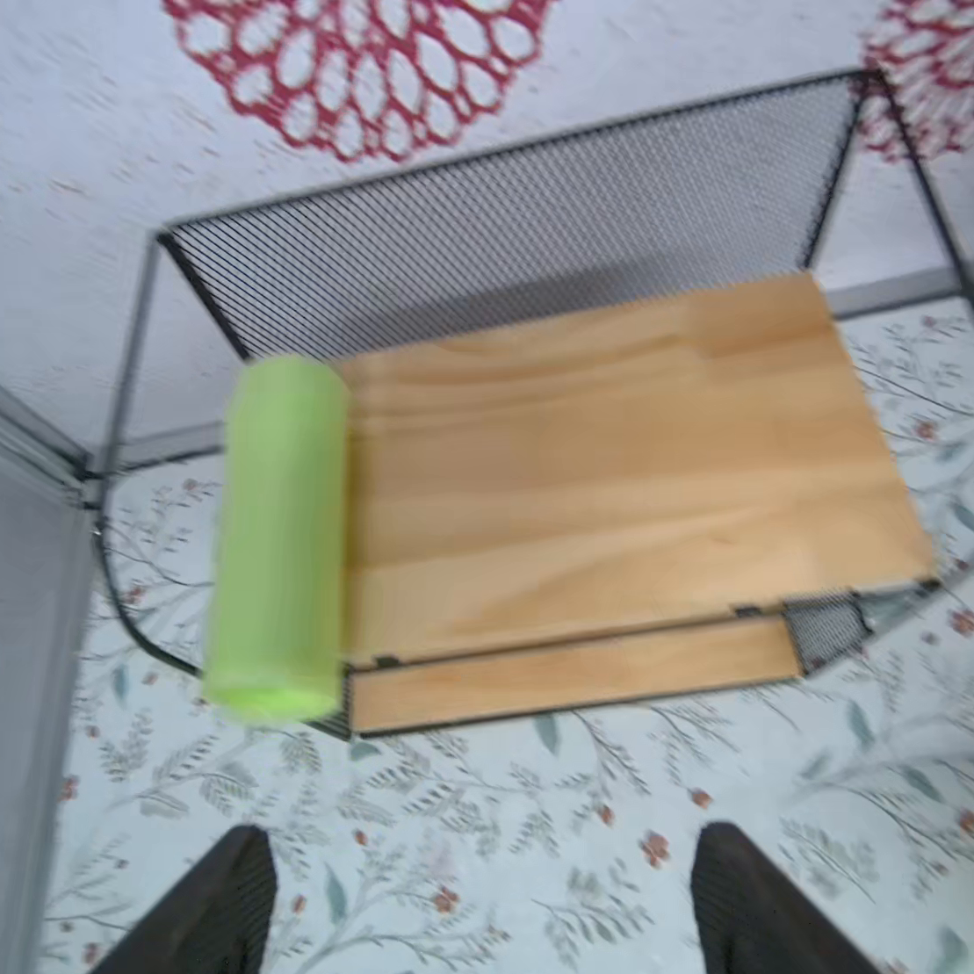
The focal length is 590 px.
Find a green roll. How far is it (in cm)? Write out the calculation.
Location: (275, 537)
Edge pixels: (268, 725), (300, 356)
Size in pixels = sqrt((300 - 268)^2 + (725 - 356)^2) = 370 px
Real size: about 14.0 cm
Distance = focal length * real size / size in pixels = 590 * 14.0 / 370 = 22.3 cm
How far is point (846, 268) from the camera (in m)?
0.470
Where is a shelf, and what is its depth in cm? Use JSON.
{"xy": [619, 458], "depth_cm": 25.6}
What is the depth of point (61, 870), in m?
0.391
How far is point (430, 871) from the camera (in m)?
0.357
